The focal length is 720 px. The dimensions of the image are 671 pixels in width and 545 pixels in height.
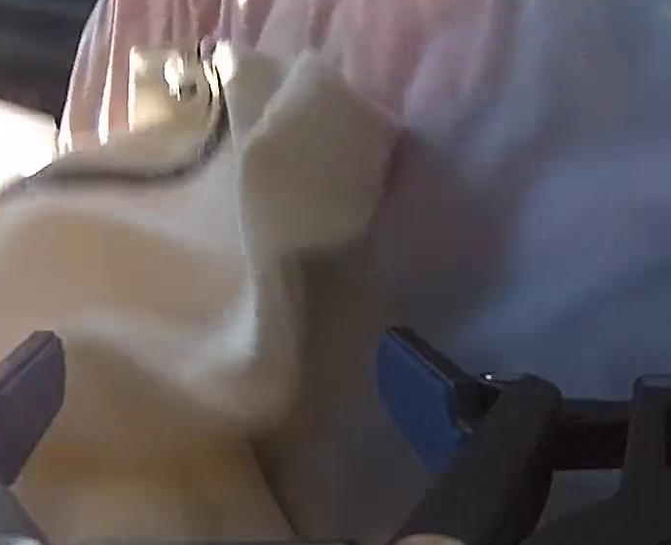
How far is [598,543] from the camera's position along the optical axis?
0.061 m

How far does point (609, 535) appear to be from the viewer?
2.43 inches

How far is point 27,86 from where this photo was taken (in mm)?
1784

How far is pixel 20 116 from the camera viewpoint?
1413 millimetres

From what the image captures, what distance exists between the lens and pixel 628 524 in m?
0.063

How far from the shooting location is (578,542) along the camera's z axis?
6.1 centimetres
